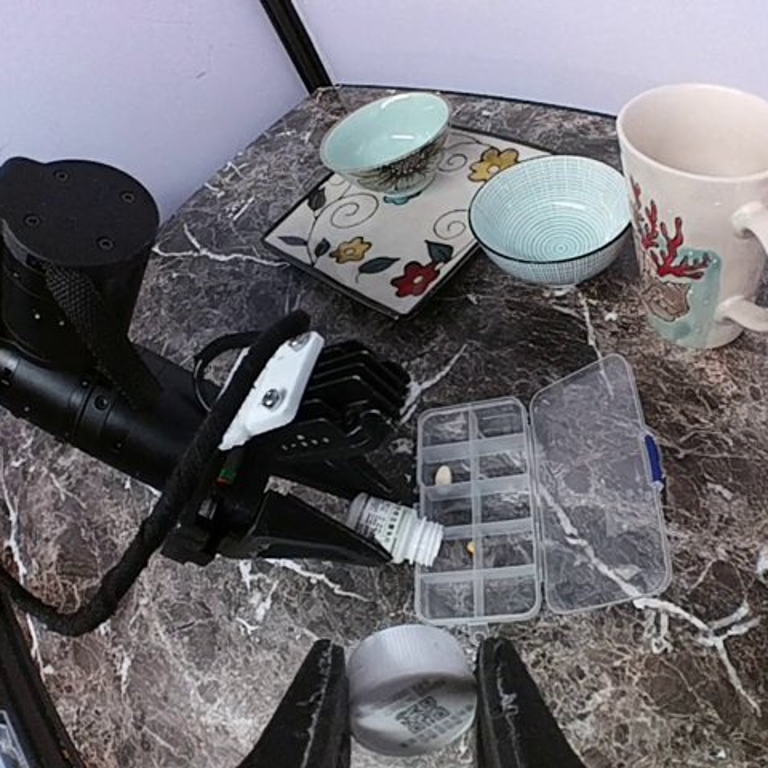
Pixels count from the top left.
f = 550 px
**Question:** Going to the white cap at pixel <412, 676> after the decorated mug, would the gripper head left or right?
**Answer:** Left

**Question:** If the decorated mug and the white bottle at pixel <412, 540> were accidentally swapped, on which side of the decorated mug would the white bottle at pixel <412, 540> then be, right or left?
**Answer:** Right

**Question:** Which of the decorated mug or the white cap at pixel <412, 676> would a ball rolled straight from the camera at constant speed take longer to hit, if aimed at each in turn?
**Answer:** The decorated mug

**Question:** If a camera held a short fixed distance away must tile images to capture a whole object, which of the decorated mug or the white bottle at pixel <412, 540> would need fewer tiles?
**Answer:** The white bottle

**Question:** Subtracting the camera distance of the white cap at pixel <412, 676> from that of the decorated mug, is the result negative or positive?
**Answer:** Positive

**Question:** Which of the white cap at pixel <412, 676> or the decorated mug would a wiper moving downward from the image's top border reach sooner?
**Answer:** The decorated mug

